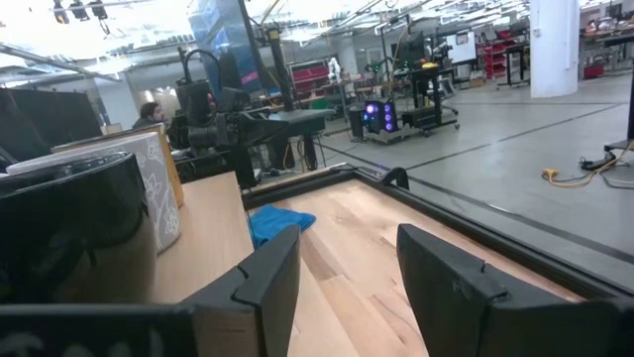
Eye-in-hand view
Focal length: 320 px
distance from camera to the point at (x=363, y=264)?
45.5 cm.
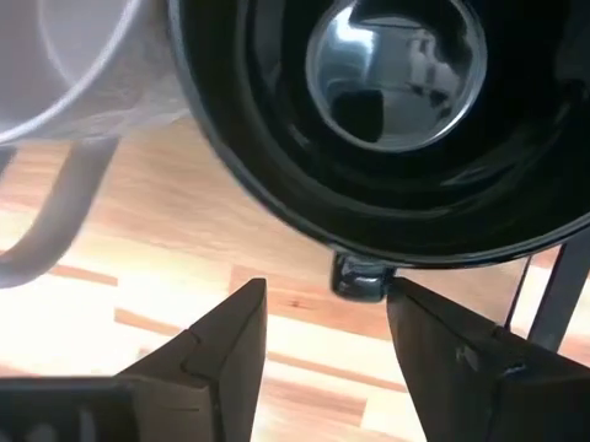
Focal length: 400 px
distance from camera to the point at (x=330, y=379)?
34.7 cm.
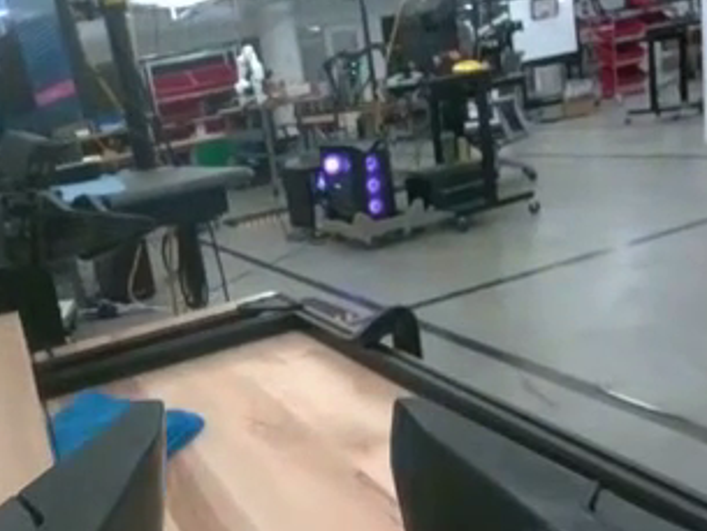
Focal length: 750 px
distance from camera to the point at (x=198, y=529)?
46.4 cm.
